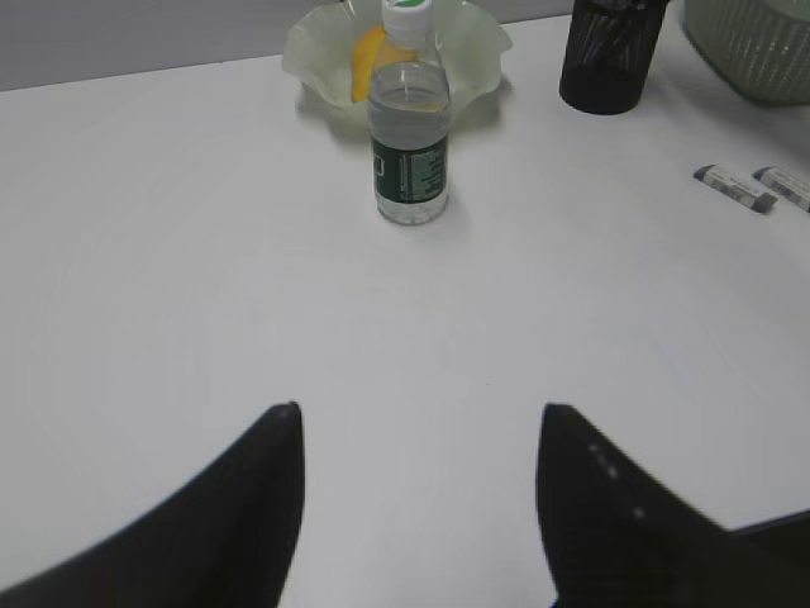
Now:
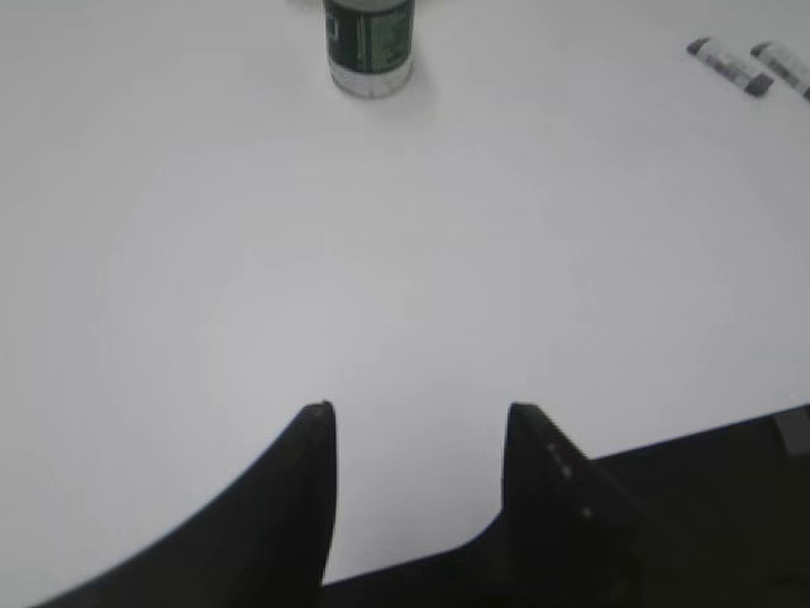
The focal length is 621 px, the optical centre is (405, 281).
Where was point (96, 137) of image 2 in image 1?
[178, 262]
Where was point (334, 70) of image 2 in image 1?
[380, 202]
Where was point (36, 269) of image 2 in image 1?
[118, 371]
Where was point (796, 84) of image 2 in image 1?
[799, 201]
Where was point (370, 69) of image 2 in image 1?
[411, 199]
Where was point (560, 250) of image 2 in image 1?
[590, 347]
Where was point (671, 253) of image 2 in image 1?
[697, 349]
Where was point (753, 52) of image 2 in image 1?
[755, 175]
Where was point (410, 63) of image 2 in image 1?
[446, 193]
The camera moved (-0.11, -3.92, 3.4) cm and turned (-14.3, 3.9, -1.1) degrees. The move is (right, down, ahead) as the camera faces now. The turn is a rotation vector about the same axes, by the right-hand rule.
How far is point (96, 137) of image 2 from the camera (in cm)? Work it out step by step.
Match in image 1: (178, 262)
Lens distortion: small
With the camera's turn undone = (178, 262) rotated by (14.3, -3.9, 1.1) degrees = (120, 94)
Shift in y = 94 - 137 = -43 px
Pixels from centre = 94 - 281 = -187 px
Depth = (focal length * move down - pixels from centre * move ahead) / shift = (621 * (-3.92) - (-187) * 3.4) / (-43) = (-2434.32 - (-635.8)) / (-43) = -1798.52 / (-43) = 41.8 cm
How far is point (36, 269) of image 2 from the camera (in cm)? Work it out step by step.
Match in image 1: (118, 371)
Lens distortion: small
With the camera's turn undone = (118, 371) rotated by (14.3, -3.9, 1.1) degrees = (66, 209)
Shift in y = 209 - 269 = -60 px
Pixels from centre = 209 - 281 = -72 px
Depth = (focal length * move down - pixels from centre * move ahead) / shift = (621 * (-3.92) - (-72) * 3.4) / (-60) = (-2434.32 - (-244.8)) / (-60) = -2189.52 / (-60) = 36.5 cm
